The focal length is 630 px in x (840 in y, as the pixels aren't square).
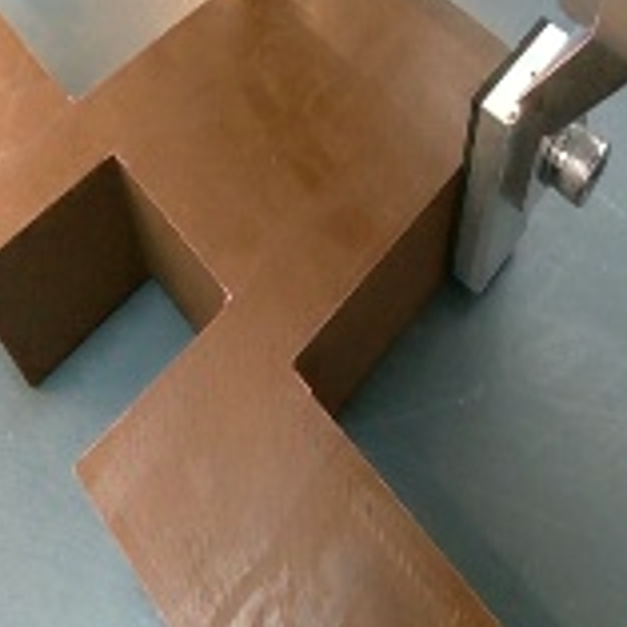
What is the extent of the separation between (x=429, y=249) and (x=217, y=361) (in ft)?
0.16

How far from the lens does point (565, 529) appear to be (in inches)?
4.65

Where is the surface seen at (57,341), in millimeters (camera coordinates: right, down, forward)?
(-54, 4, 134)

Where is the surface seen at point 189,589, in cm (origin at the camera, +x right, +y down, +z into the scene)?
(-1.7, 2.9, 9.0)

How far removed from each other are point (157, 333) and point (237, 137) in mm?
37

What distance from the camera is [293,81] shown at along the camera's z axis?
13.2cm

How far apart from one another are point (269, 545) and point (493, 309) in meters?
0.07

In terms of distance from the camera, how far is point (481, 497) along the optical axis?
121 mm

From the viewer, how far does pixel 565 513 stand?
119mm

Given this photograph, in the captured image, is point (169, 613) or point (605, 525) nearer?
point (169, 613)

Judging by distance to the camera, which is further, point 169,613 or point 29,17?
point 29,17

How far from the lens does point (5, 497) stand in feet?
0.40

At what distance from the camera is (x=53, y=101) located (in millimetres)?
131

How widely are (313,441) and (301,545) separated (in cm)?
1.2

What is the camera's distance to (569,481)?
0.399 feet

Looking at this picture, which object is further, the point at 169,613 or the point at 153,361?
the point at 153,361

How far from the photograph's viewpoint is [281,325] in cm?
10.8

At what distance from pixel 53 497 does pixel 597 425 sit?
0.355ft

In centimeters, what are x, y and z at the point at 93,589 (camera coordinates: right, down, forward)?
(-4.0, 3.7, 11.6)

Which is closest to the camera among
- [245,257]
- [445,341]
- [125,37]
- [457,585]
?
[457,585]

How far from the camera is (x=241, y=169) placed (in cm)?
12.3

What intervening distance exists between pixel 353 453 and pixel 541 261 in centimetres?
6.9

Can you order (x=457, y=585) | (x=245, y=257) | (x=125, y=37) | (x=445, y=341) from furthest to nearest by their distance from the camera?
(x=125, y=37) → (x=445, y=341) → (x=245, y=257) → (x=457, y=585)
